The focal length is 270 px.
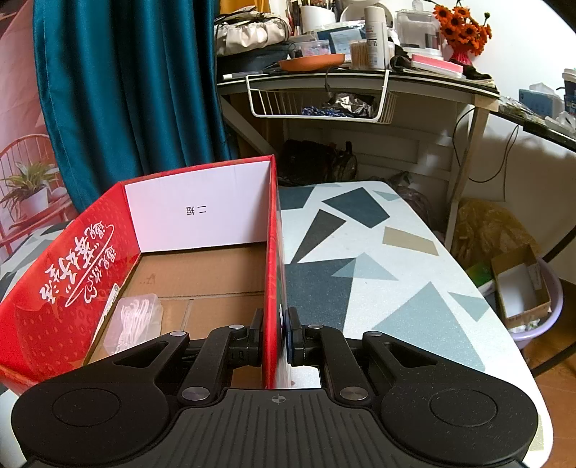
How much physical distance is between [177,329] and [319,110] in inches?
21.66

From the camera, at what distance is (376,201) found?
1.613 ft

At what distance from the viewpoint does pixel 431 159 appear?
3.037 feet

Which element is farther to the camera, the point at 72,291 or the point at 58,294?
the point at 72,291

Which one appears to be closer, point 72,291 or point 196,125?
point 72,291

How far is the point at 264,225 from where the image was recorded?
36.7 centimetres

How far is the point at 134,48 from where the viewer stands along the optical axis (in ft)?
1.343

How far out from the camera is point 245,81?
598 millimetres

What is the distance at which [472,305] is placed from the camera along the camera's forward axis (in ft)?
0.846

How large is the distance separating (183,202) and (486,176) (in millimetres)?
1096

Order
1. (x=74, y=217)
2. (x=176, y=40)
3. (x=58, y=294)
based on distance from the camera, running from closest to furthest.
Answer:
(x=58, y=294), (x=176, y=40), (x=74, y=217)

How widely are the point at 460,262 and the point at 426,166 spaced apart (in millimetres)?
428

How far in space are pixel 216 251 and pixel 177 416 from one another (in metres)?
0.343

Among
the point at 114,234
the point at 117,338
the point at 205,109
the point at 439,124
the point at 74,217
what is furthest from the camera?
the point at 74,217

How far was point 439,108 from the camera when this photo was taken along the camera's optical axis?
2.585 feet

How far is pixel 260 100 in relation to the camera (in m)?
0.633

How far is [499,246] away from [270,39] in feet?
3.257

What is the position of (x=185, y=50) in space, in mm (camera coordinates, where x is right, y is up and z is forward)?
(-231, 497, 499)

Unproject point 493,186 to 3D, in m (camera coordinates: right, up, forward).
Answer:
(0.873, 0.264, 0.813)

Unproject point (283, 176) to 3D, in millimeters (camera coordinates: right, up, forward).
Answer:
(17, 270, 943)

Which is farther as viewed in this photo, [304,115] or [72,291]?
[304,115]

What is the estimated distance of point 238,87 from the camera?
24.81 inches

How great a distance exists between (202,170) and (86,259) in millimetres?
186
